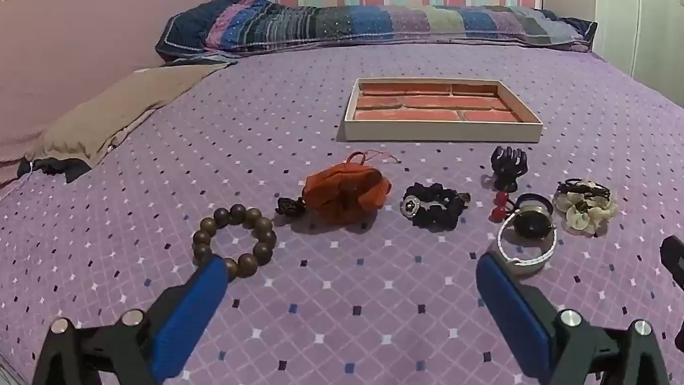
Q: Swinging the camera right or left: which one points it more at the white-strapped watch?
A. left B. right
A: B
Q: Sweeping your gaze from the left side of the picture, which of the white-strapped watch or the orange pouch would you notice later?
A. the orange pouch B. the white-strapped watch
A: B
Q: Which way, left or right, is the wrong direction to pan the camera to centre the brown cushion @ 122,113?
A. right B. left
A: A
